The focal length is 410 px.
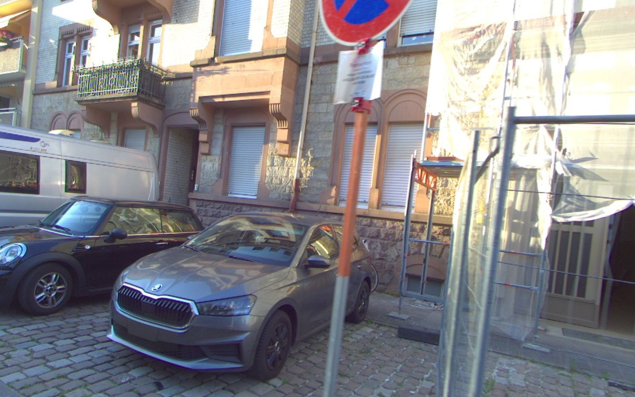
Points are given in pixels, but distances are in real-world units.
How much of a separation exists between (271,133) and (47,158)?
4.96 m

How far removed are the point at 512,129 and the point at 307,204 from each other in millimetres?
7573

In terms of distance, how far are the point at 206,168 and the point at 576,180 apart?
27.9 ft

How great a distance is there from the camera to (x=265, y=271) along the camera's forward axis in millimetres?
3785

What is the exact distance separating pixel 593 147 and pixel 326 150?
496cm

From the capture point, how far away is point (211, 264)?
3.77 metres

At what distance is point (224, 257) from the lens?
13.5 feet

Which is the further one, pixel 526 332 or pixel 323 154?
pixel 323 154

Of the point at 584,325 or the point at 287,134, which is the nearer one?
the point at 584,325

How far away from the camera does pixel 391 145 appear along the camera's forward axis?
905cm

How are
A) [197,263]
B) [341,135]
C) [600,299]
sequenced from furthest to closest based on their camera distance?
[341,135] → [600,299] → [197,263]

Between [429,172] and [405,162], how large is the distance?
162 centimetres

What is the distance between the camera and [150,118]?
38.7ft

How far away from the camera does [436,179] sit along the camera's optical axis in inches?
309

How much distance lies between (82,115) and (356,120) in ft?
43.9

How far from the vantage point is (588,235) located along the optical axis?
7.73 meters

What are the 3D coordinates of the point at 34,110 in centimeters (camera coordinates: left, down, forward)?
(1109, -334, 1556)

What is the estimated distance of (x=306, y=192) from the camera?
9.66m

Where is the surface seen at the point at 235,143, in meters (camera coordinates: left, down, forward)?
(2.23, -1.42, 11.00)

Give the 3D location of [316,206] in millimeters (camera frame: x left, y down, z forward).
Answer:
(36, 187, 9340)

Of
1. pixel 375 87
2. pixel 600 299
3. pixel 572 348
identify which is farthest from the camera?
pixel 600 299

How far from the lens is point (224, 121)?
36.2 ft

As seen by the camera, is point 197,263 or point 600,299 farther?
point 600,299
